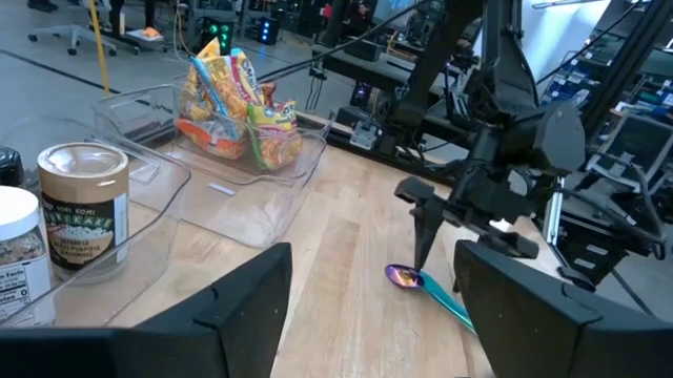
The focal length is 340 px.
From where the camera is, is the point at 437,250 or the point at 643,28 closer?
the point at 437,250

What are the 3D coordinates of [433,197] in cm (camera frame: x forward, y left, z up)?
(40.6, -11.3, -0.7)

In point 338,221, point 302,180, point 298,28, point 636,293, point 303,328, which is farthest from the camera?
point 298,28

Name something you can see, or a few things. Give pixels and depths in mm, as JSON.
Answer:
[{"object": "jar", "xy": [78, 205], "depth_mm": 257}]

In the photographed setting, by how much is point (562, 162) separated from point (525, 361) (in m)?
0.340

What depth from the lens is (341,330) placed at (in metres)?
0.343

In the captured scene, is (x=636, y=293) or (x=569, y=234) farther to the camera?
(x=636, y=293)

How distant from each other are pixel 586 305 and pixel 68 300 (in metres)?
0.357

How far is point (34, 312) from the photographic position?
0.751ft

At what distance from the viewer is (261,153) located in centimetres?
55.0

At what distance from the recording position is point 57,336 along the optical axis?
0.035 meters

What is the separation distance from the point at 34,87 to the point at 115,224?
300.6 centimetres

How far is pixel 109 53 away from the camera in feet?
11.457

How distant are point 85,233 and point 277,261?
10.32 inches

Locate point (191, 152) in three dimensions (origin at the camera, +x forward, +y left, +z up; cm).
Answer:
(55.9, 24.3, 6.5)

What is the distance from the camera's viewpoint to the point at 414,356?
341 mm

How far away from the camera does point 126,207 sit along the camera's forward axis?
0.293 meters

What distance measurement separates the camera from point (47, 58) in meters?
2.919
